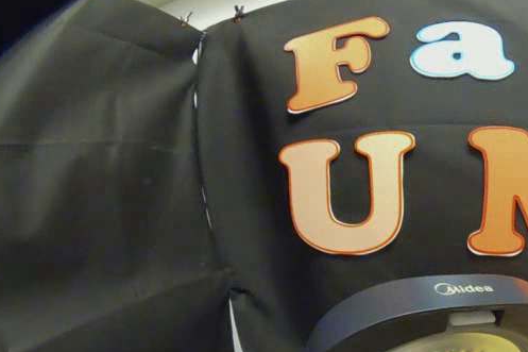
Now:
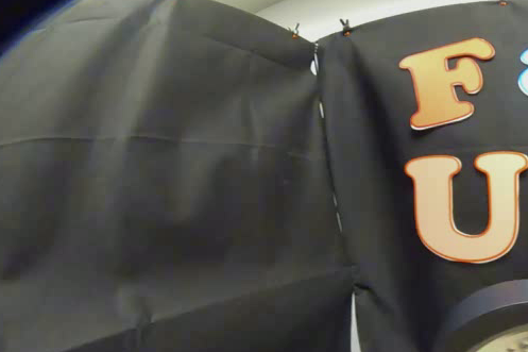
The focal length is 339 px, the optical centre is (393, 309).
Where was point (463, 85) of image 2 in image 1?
[349, 64]
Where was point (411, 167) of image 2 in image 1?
[286, 154]
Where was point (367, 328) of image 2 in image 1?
[249, 335]
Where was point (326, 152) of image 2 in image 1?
[197, 144]
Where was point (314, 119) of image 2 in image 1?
[186, 110]
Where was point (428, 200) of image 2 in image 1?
[304, 188]
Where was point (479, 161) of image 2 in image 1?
[360, 142]
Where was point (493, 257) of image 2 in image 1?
[377, 247]
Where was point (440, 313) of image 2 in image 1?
[324, 312]
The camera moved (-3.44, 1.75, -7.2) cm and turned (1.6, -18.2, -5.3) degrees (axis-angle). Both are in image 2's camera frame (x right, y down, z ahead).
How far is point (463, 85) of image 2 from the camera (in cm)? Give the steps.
Same point in image 1: (349, 64)
Lens distortion: too large to triangulate
Depth ≈ 69.7 cm
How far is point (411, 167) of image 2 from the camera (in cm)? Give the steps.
Same point in image 1: (286, 154)
Lens distortion: too large to triangulate
Depth ≈ 86.2 cm
